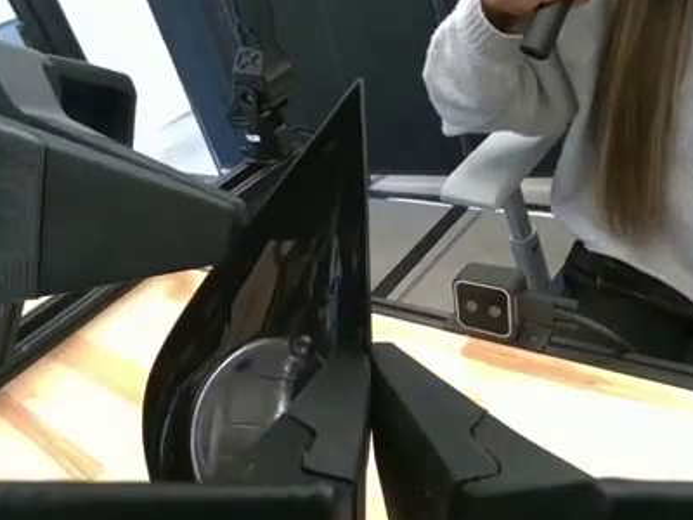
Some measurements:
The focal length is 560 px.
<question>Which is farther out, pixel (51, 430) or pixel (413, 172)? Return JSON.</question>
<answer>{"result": "pixel (413, 172)"}</answer>
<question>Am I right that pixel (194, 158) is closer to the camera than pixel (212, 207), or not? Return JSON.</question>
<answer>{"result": false}</answer>
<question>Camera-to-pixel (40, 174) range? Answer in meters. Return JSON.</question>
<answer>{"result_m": 0.100}</answer>
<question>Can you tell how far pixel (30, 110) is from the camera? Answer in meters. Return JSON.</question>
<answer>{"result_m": 0.123}</answer>
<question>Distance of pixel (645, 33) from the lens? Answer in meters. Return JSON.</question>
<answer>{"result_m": 0.607}</answer>
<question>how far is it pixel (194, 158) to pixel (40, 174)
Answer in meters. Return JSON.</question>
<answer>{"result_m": 3.460}</answer>
